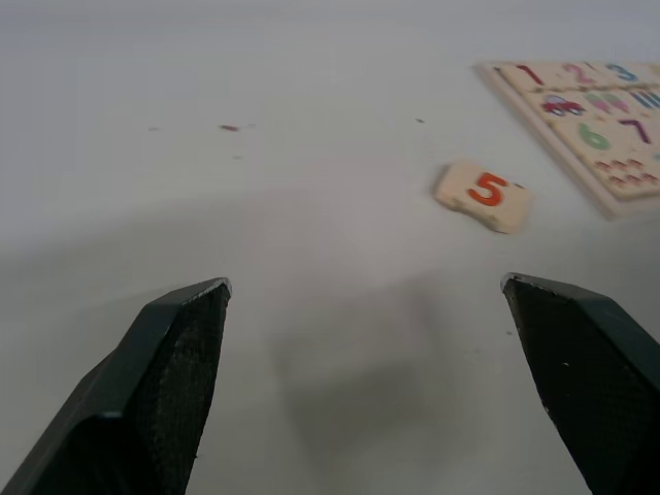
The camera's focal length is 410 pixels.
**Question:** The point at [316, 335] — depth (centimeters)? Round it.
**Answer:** 12 centimeters

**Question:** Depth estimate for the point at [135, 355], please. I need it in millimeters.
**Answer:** 62 millimeters

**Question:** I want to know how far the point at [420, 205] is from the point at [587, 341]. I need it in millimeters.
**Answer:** 99 millimeters

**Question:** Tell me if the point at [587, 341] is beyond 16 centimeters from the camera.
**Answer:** no

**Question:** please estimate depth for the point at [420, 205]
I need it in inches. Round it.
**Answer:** 6 inches

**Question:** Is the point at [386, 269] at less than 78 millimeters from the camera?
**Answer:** no

